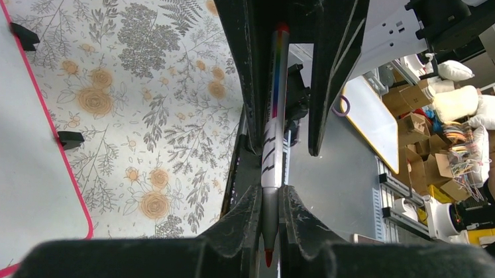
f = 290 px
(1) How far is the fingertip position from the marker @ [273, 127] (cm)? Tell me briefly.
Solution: The gap from the gripper tips to the marker @ [273, 127] is around 3.4 cm.
